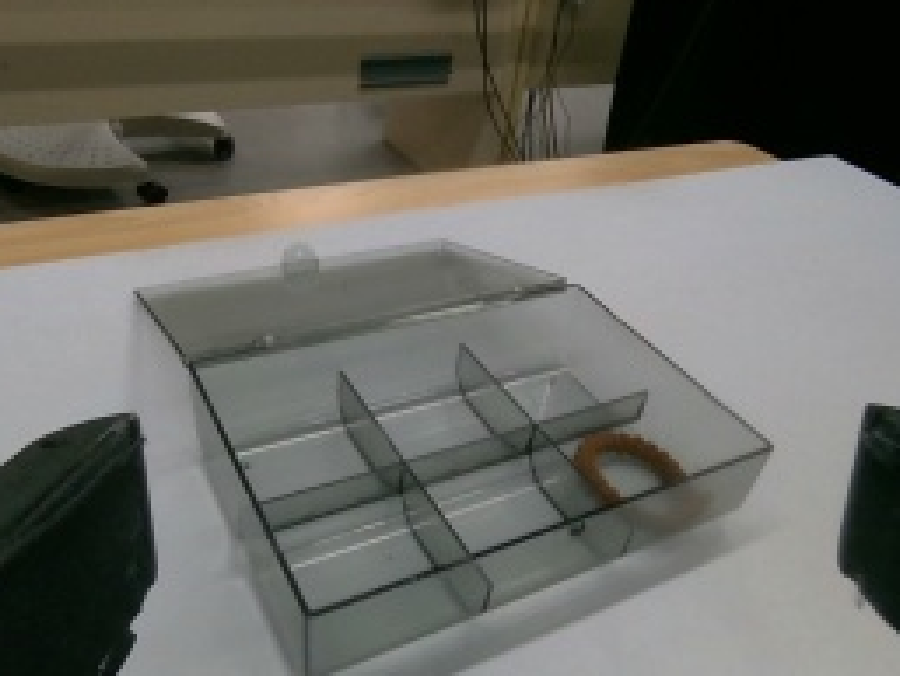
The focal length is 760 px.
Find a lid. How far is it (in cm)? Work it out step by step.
Pixel: (309, 299)
Edge pixels: (158, 323), (494, 255)
Size in the image = sqrt((494 - 158)^2 + (323 - 255)^2) = 343 px
Real size ≈ 18.3 cm
Depth = focal length * real size / size in the image = 760 * 18.3 / 343 = 40.5 cm
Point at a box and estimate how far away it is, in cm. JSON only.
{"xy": [397, 474], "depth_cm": 28.2}
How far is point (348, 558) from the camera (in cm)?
26.8
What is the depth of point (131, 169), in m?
1.685
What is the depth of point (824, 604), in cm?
27.8
